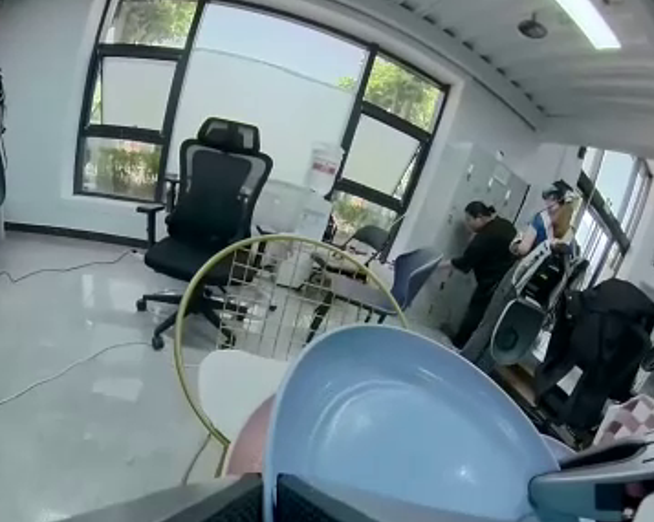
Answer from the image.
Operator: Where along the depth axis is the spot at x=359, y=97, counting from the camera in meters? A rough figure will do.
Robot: 2.8 metres.
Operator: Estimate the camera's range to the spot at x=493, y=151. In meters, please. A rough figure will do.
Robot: 3.0 metres.
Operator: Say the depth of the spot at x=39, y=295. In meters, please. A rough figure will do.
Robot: 1.1 metres.
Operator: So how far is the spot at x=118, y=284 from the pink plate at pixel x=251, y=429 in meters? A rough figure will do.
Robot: 1.9 metres.
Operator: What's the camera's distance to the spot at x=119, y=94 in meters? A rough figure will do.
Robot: 2.2 metres.
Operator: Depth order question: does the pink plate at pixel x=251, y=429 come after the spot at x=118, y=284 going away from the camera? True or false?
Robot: False.
